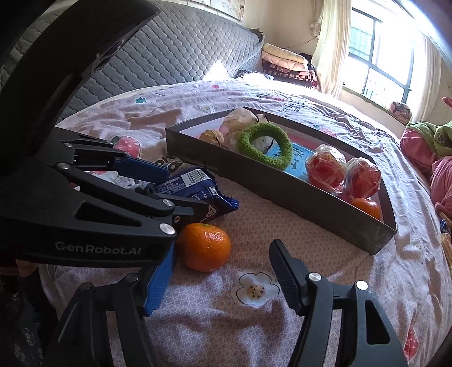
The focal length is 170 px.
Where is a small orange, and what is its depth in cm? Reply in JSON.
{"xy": [204, 245], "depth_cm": 11.2}
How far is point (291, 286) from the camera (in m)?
0.073
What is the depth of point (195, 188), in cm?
14.5
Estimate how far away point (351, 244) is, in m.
0.134
